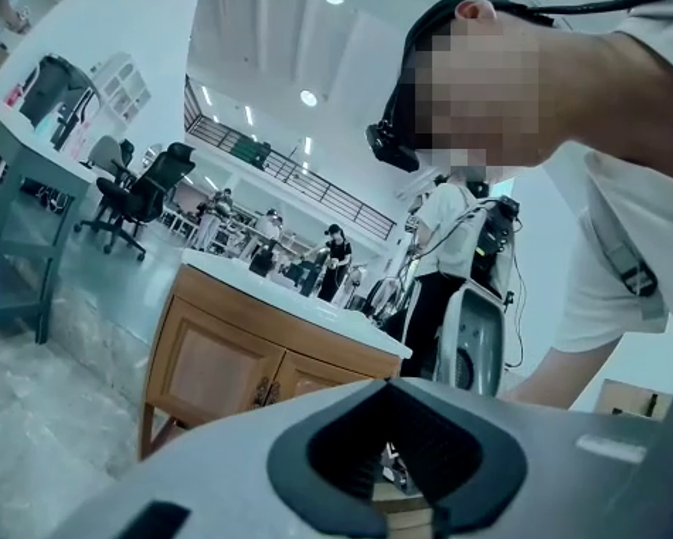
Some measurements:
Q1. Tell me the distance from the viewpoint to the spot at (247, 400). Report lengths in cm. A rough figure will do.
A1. Looks like 44 cm.

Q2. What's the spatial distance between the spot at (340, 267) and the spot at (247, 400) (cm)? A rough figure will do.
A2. ~301 cm

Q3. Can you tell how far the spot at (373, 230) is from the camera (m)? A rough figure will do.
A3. Maybe 7.06 m.

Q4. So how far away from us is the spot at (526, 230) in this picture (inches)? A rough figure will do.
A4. 87 in from the camera.

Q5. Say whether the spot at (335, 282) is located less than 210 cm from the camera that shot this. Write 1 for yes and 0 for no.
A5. 0

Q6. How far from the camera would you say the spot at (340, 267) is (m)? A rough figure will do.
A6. 3.42 m, roughly.

